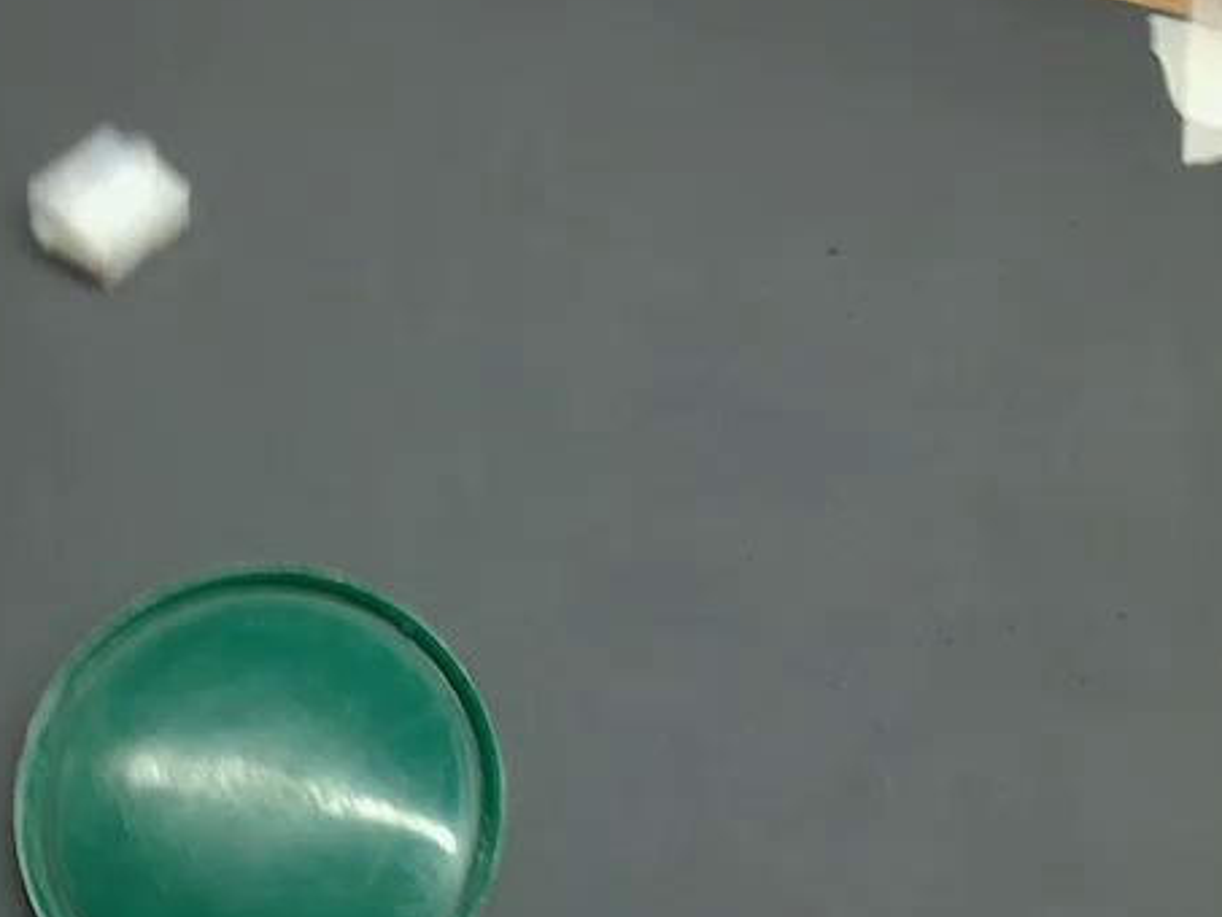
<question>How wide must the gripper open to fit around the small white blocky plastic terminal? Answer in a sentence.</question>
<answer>Width-wise, the small white blocky plastic terminal comes in at 1.3 inches.</answer>
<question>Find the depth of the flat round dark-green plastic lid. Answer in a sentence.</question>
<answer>The distance from the camera to the flat round dark-green plastic lid is 11.9 inches.</answer>
